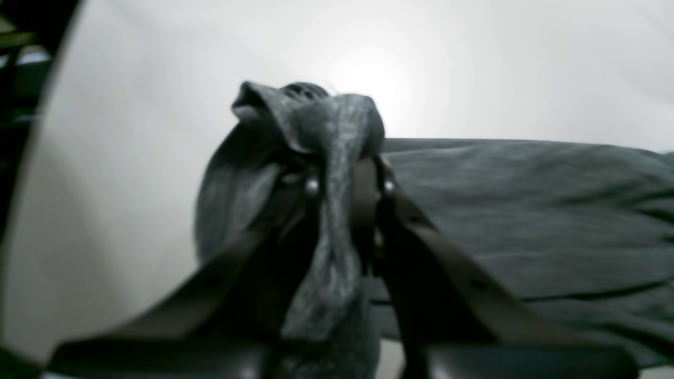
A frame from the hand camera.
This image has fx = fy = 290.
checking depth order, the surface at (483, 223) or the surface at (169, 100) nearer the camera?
surface at (483, 223)
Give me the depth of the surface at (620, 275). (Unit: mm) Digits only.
207
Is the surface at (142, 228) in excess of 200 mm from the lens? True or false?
True.
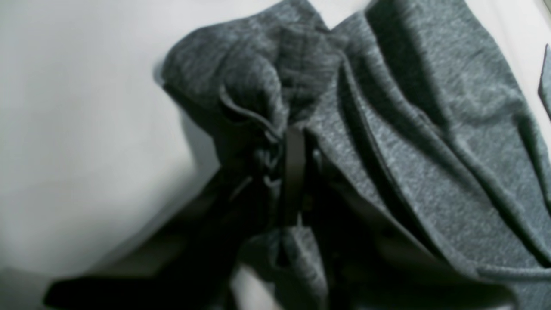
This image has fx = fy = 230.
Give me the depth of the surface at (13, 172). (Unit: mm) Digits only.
98
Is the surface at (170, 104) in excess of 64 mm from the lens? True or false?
True.
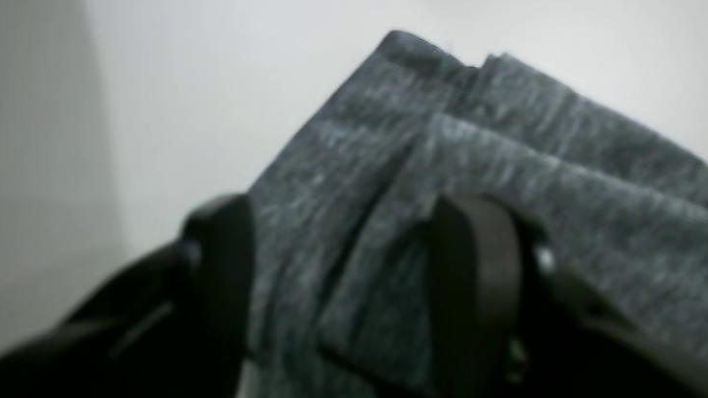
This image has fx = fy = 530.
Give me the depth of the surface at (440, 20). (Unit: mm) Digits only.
165
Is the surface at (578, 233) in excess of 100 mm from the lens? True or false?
True.
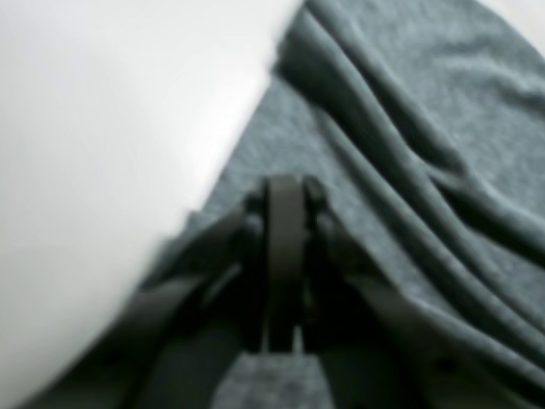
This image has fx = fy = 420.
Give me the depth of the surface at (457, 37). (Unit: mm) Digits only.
235
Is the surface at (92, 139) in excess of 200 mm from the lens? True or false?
False.
